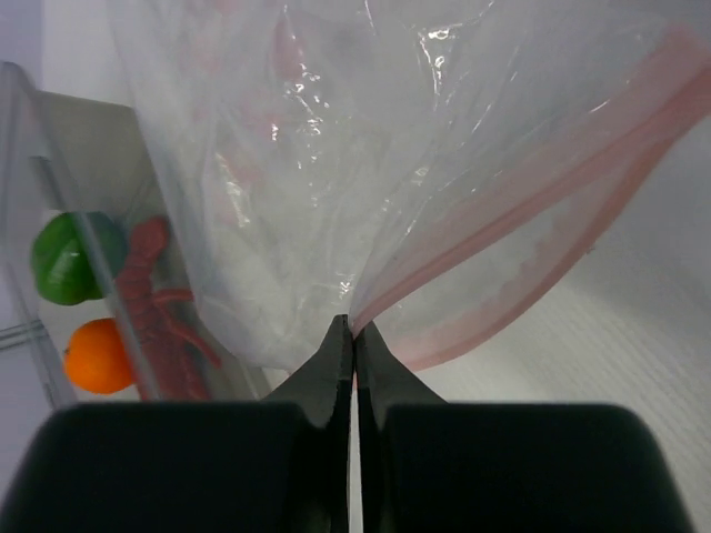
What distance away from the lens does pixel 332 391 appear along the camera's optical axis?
0.278 feet

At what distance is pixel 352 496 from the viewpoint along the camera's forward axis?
9.9 cm

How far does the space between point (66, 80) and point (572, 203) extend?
512 millimetres

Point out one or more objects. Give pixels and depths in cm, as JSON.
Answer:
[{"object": "bag", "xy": [334, 144], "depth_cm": 22.5}, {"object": "orange", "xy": [98, 356], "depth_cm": 41.0}, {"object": "pepper", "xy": [67, 257], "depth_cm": 40.7}, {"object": "pink zipper", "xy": [534, 210], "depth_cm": 16.5}]

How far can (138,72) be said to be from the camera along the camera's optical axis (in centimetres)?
34.1

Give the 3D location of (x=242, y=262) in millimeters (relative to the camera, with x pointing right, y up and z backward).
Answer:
(-80, 6, -299)

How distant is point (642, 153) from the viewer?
0.452 ft

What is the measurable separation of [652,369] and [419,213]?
0.356ft

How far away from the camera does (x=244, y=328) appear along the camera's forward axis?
306 mm

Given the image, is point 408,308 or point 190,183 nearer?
point 408,308

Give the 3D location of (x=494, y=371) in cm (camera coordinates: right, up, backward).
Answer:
(5.9, -4.4, -19.1)

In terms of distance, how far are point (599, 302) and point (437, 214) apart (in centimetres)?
7.4

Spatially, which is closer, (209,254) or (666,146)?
(666,146)

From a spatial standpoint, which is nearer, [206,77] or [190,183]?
[206,77]

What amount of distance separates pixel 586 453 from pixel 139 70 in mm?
400

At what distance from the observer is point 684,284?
0.137m

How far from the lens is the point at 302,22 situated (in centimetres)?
21.6

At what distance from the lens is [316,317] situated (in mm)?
259
